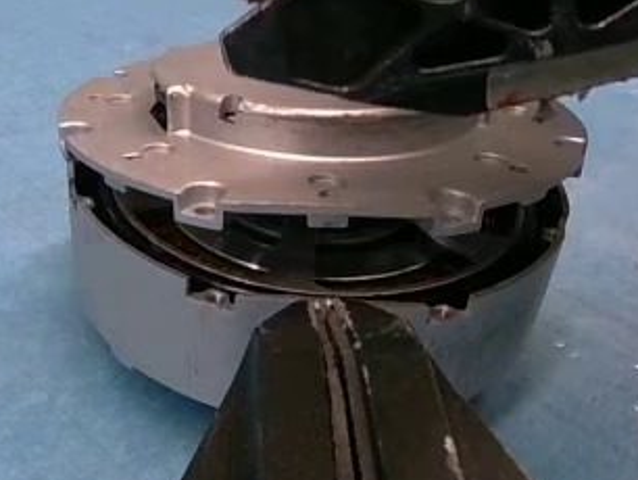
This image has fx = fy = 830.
(1) Determine the distance from point (470, 63) to the housing at (157, 328).
A) 4cm B) 6cm
Solution: B) 6cm
(2) how far away is the lid at (311, 138) from the camera in this shot
A) 39cm B) 17cm C) 26cm D) 12cm
Solution: D) 12cm
(3) how far away is point (622, 36) from the lid at (311, 138)
A) 14cm B) 6cm C) 9cm D) 4cm
Solution: D) 4cm
(4) Point (393, 76) vs the housing at (157, 328): is the first one farther from the camera?
A) Yes B) No
Solution: B) No
(5) How far do you reckon point (426, 226) is from point (393, 76)?
Solution: 2cm
